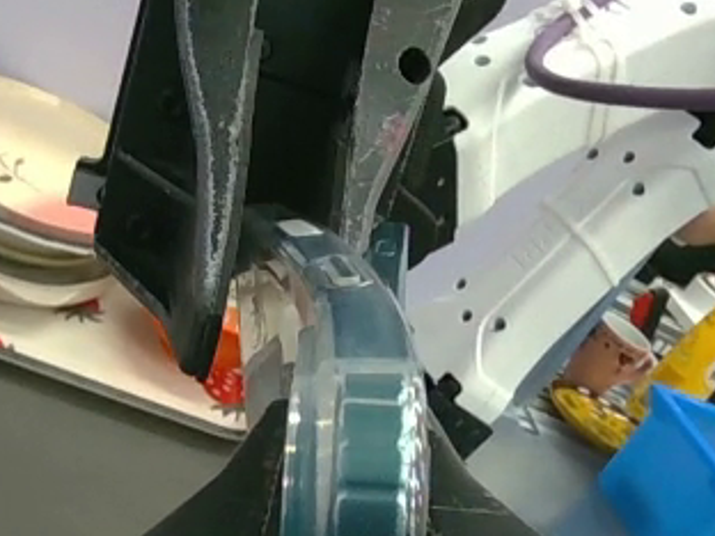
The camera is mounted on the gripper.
What depth does the camera see point (65, 473) at? Answer: about 0.504 m
I'd like the distance from the camera to point (523, 424). Answer: about 0.884 m
What is the distance between the camera and point (441, 347)? Answer: about 0.496 m
What's the camera's distance to point (3, 166)? Answer: about 0.609 m
